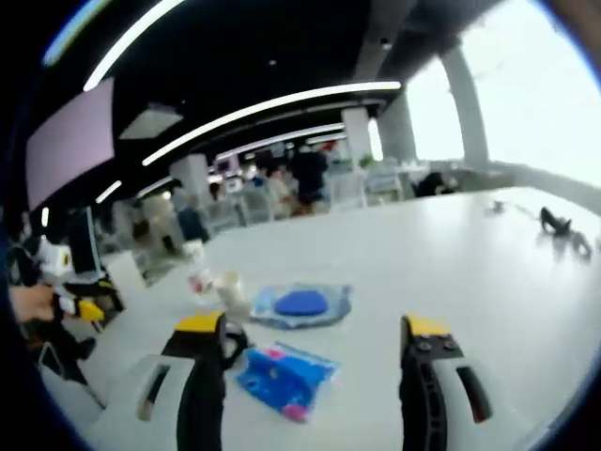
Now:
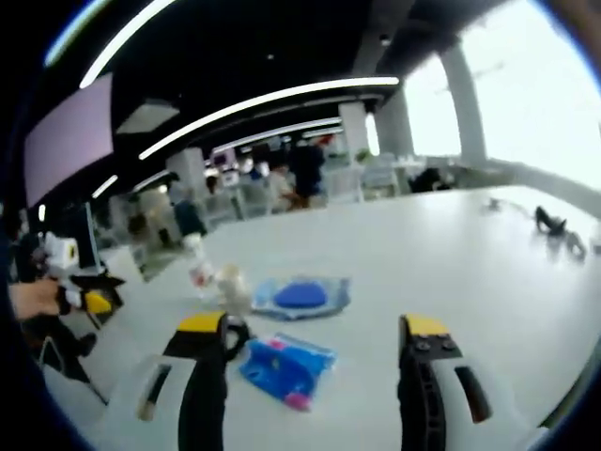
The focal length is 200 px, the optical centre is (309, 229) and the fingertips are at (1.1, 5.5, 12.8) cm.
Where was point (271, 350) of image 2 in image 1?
[269, 361]
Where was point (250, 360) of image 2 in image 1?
[247, 369]
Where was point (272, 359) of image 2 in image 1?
[270, 369]
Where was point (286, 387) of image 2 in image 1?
[284, 398]
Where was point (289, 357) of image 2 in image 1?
[287, 367]
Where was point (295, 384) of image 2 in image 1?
[292, 395]
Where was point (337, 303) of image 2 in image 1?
[338, 311]
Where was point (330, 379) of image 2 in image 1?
[329, 390]
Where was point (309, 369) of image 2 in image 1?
[307, 380]
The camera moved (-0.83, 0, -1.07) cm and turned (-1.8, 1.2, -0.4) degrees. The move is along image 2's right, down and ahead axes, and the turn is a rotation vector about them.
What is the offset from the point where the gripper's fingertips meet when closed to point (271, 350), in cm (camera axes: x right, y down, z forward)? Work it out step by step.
Match in image 1: (269, 361)
Lens distortion: too large to triangulate
Estimated depth ≈ 26.0 cm
Right of the camera ≈ -5.8 cm
Down from the camera ≈ 18.5 cm
Offset = (right, down, depth) - fingertips = (-5.8, 18.5, 26.0) - (1.1, 5.5, 12.8) = (-6.9, 13.0, 13.2) cm
Between the fingers? no
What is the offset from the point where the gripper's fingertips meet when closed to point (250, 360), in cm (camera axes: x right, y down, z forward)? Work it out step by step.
Match in image 1: (247, 369)
Lens distortion: too large to triangulate
Estimated depth ≈ 26.4 cm
Right of the camera ≈ -9.7 cm
Down from the camera ≈ 21.3 cm
Offset = (right, down, depth) - fingertips = (-9.7, 21.3, 26.4) - (1.1, 5.5, 12.8) = (-10.8, 15.8, 13.6) cm
Between the fingers? no
